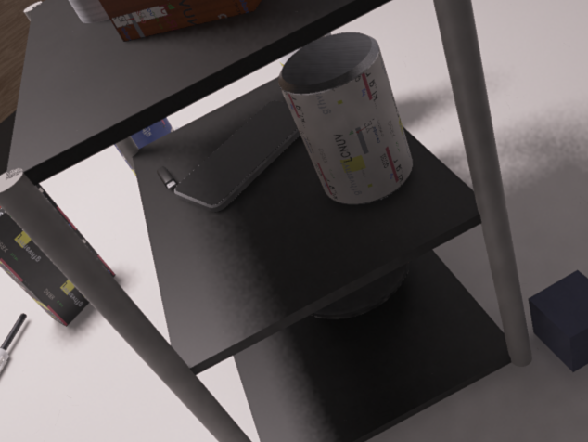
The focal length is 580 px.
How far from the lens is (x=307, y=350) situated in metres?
0.594

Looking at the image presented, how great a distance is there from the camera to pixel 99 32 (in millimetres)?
409

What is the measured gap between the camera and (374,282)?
0.622 metres

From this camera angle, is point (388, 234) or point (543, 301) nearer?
point (388, 234)

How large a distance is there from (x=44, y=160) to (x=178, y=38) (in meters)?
0.110

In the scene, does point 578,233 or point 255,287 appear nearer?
point 255,287

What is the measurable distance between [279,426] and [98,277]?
287mm

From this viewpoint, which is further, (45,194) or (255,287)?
(45,194)

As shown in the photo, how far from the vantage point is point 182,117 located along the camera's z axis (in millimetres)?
1103

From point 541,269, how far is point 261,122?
31.2 cm

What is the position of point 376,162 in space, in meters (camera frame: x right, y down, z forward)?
(0.059, -0.042, 0.422)

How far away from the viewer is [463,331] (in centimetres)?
54.5

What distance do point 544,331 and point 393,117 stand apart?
0.236 meters

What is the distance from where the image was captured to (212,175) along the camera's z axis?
0.544 metres

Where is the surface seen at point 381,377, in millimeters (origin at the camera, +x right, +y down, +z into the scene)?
(81, 145, 541)

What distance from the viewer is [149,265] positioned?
31.81 inches

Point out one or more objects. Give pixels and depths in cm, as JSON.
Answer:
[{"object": "cube", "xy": [564, 318], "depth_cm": 47.3}, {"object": "plug", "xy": [166, 177], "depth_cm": 57.1}, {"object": "can", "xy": [348, 117], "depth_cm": 39.4}]

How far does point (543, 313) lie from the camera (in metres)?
0.483
